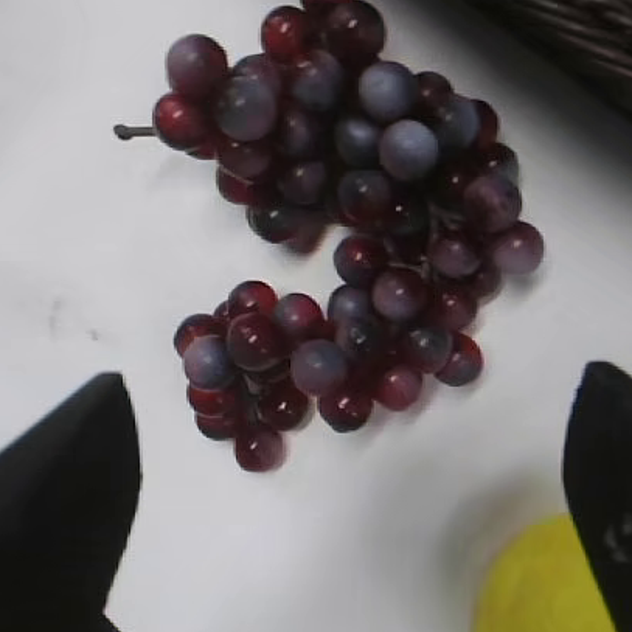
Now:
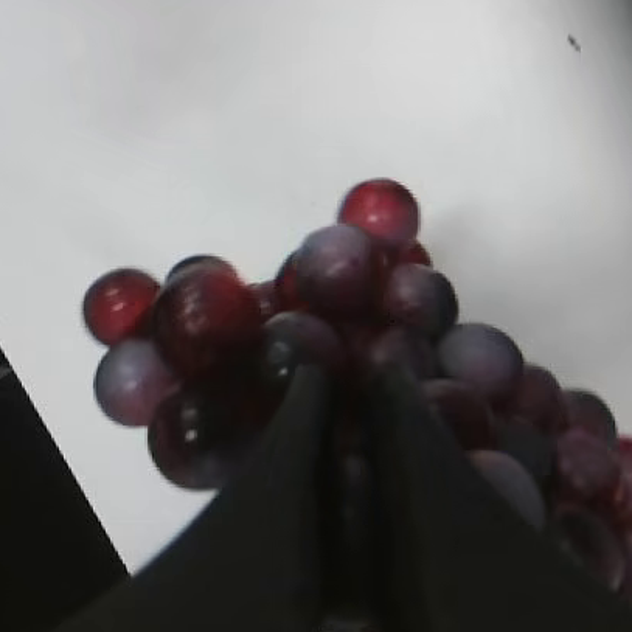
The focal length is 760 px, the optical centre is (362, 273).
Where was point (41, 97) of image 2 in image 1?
out of view
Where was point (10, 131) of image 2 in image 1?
out of view
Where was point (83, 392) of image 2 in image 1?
out of view
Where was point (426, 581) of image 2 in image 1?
on the gripper
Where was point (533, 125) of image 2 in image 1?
hidden
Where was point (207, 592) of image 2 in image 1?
on the gripper
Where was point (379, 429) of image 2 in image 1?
on the gripper
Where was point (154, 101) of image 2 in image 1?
out of view
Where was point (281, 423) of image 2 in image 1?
on the gripper
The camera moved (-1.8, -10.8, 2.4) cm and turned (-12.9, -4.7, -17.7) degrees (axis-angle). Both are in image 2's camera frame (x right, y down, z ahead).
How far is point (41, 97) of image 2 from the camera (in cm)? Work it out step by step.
Match in image 1: out of view, so can't triangulate
Estimated depth ≈ 28.6 cm
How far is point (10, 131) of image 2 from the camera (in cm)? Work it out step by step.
Match in image 1: out of view, so can't triangulate
Estimated depth ≈ 29.2 cm
